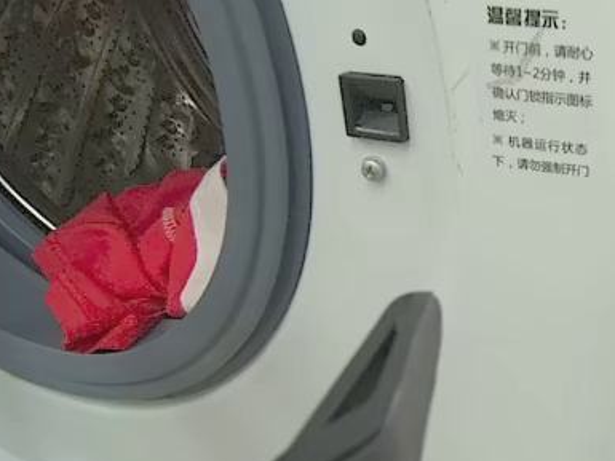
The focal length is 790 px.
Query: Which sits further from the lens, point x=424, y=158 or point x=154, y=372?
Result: Point x=154, y=372.
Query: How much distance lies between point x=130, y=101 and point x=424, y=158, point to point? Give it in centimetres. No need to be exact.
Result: 56 cm.
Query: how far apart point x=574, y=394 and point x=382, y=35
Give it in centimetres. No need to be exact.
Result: 13 cm.
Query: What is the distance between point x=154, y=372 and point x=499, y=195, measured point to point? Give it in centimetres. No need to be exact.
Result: 23 cm.
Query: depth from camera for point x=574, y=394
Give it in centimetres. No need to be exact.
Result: 25 cm.
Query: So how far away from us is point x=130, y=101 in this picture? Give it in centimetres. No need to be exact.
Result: 79 cm.
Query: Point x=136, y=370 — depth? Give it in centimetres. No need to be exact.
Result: 42 cm.
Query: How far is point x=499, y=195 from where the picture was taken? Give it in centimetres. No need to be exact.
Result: 23 cm.
